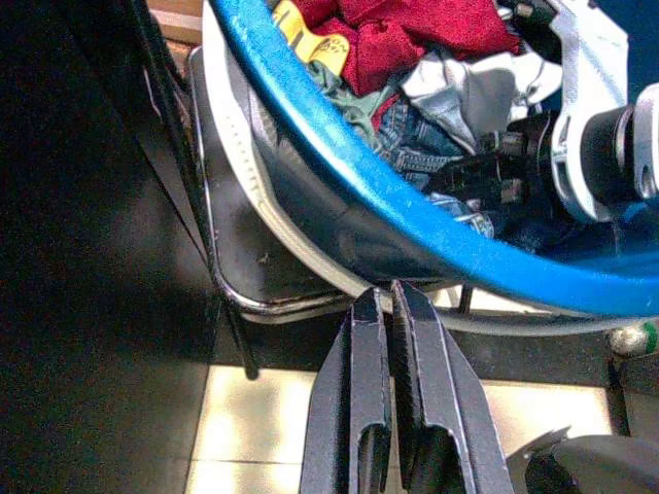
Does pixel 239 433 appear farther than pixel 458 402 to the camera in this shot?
Yes

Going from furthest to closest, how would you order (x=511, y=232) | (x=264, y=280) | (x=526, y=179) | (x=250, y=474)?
(x=250, y=474) → (x=264, y=280) → (x=511, y=232) → (x=526, y=179)

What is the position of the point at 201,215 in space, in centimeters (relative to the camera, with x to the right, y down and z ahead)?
(-13.2, -3.2, 42.5)

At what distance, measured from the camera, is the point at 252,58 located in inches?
5.55

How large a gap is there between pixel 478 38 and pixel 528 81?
0.184 ft

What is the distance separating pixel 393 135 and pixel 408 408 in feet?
0.890

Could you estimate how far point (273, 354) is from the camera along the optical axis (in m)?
0.762

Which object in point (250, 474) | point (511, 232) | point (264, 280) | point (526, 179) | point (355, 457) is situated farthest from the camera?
point (250, 474)

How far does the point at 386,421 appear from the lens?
0.228 ft

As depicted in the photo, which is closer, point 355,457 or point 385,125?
point 355,457

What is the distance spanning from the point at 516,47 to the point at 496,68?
0.038m

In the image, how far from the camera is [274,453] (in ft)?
2.257

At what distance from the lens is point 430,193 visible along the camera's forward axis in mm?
303

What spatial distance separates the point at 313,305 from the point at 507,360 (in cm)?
52.4

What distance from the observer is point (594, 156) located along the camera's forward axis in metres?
0.209

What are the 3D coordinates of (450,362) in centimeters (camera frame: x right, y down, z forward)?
(2.2, 2.1, 7.7)

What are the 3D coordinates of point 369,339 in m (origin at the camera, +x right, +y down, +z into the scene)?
(0.007, 0.018, 0.083)

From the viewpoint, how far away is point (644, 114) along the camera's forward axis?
189mm

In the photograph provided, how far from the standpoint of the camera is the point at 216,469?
670mm

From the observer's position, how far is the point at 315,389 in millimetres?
77

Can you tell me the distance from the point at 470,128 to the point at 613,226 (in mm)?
122

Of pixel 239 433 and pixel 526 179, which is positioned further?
pixel 239 433

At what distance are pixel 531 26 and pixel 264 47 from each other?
27.9cm
